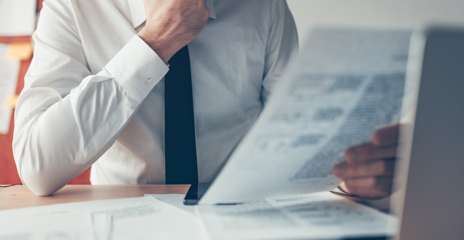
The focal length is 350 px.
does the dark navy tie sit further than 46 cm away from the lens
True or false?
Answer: true
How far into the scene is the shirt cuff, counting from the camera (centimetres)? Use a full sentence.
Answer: The shirt cuff appears at a camera distance of 70.9 cm.
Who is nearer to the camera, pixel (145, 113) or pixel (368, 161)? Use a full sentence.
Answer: Measured from the camera, the closer of pixel (145, 113) and pixel (368, 161) is pixel (368, 161).
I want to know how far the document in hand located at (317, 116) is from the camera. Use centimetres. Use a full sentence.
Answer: Looking through the camera, the document in hand located at (317, 116) is about 40.7 cm away.
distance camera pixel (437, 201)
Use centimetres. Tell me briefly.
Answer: The range from the camera to pixel (437, 201) is 39.1 cm.
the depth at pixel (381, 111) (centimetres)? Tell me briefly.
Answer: The z-distance from the camera to pixel (381, 111) is 41.7 cm.
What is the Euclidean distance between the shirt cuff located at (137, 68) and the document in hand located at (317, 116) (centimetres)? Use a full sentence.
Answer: The document in hand located at (317, 116) lies at a distance from the shirt cuff located at (137, 68) of about 42.9 cm.
